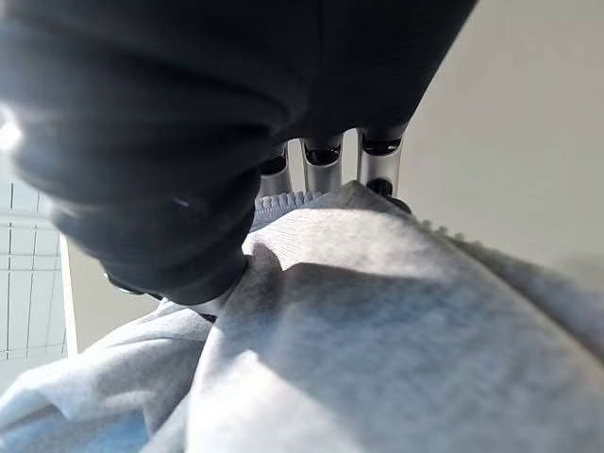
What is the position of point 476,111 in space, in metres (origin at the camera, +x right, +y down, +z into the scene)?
(0.285, -0.196, 0.453)

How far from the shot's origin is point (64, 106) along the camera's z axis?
4.7 cm

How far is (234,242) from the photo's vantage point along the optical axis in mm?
84

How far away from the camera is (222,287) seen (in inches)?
3.74

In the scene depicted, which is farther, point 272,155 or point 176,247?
point 272,155

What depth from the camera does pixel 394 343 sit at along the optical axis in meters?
0.072

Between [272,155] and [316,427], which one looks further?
[272,155]

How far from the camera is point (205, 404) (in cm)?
7.9

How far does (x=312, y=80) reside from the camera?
0.065 metres

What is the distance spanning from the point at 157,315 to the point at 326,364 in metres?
0.080

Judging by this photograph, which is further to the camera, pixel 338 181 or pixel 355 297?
pixel 338 181

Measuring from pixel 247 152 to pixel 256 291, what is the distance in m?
0.048

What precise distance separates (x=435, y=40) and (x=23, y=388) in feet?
0.526

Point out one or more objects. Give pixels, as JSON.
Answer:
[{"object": "fabric", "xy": [377, 312]}]

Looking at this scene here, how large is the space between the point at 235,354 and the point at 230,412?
16mm

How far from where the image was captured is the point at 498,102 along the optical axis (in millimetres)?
433

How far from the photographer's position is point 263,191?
143 mm

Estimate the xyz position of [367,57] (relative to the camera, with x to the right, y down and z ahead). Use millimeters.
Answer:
(17, -39, 63)
